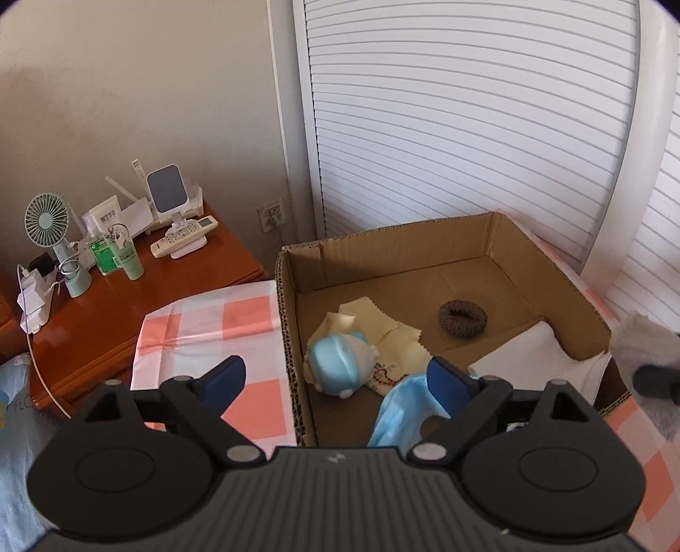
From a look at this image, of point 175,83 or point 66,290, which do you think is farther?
point 175,83

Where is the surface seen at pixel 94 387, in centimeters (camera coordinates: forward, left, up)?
(37.1, 38.1, -16.2)

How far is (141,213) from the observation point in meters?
0.576

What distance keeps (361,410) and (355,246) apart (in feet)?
0.521

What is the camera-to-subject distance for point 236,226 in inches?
34.72

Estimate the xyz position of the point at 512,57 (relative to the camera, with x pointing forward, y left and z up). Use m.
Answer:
(0.304, -0.244, 0.315)

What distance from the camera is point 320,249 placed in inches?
12.07

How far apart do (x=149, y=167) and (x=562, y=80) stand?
0.826 meters

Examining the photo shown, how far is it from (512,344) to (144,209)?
2.282 feet

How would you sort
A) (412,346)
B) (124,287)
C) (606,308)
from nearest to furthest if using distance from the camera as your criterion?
(412,346) → (606,308) → (124,287)

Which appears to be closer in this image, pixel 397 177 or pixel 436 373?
pixel 436 373

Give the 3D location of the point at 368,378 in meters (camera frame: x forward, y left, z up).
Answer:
(0.245, -0.026, -0.076)

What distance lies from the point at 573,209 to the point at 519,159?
11.1 cm

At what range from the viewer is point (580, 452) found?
47 millimetres

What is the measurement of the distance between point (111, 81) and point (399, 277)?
28.30 inches

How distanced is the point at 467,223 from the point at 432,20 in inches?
14.10

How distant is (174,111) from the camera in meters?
0.592

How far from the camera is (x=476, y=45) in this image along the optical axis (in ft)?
1.096

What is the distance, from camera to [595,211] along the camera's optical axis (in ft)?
1.049

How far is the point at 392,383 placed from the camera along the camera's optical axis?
239 millimetres

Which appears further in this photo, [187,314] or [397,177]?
[397,177]

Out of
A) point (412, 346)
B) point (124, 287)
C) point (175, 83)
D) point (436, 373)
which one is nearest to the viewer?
point (436, 373)

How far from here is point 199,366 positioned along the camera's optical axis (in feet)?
0.946
